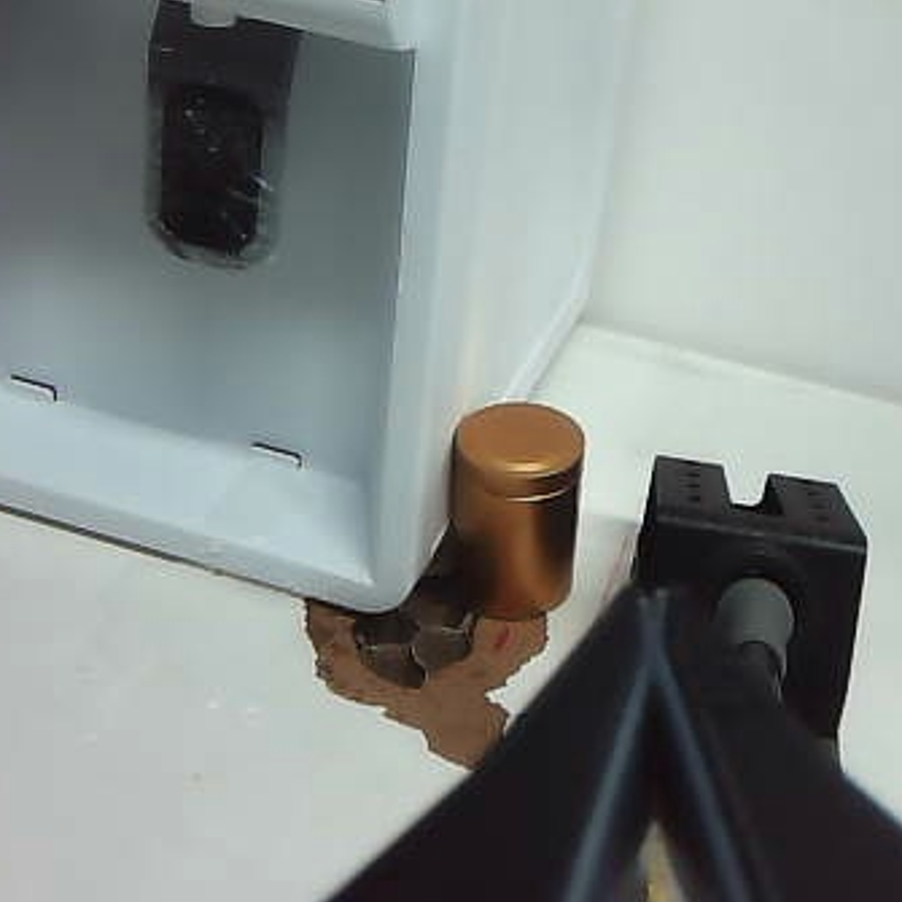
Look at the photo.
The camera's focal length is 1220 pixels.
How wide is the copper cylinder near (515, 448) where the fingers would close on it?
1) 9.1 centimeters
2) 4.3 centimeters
2

